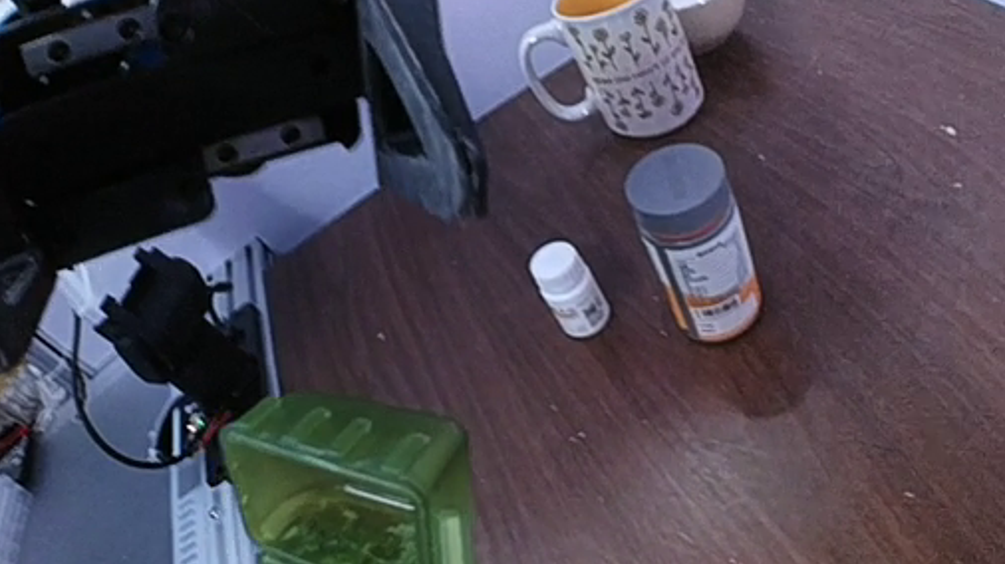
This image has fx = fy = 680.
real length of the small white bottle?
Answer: 6.4 cm.
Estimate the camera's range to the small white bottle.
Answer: 39.0 cm.
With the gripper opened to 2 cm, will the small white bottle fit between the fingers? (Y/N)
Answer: N.
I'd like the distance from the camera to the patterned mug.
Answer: 42.9 cm.
